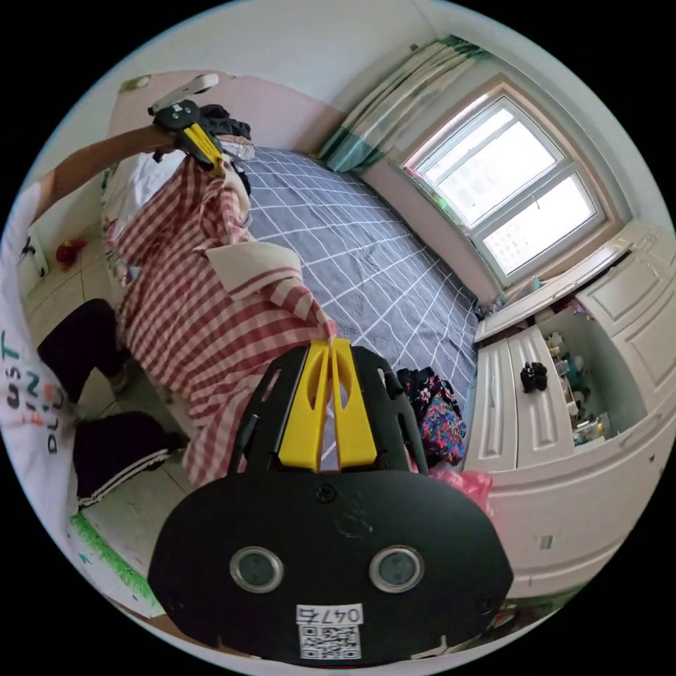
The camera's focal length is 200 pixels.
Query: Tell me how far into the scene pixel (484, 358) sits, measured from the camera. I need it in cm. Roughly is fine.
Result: about 107 centimeters
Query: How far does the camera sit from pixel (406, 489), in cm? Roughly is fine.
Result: about 4 centimeters
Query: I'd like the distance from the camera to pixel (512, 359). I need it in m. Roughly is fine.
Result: about 0.85 meters
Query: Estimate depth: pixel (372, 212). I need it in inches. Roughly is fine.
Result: about 51 inches
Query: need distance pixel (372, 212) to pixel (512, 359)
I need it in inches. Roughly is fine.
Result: about 54 inches
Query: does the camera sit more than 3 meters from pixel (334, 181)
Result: no
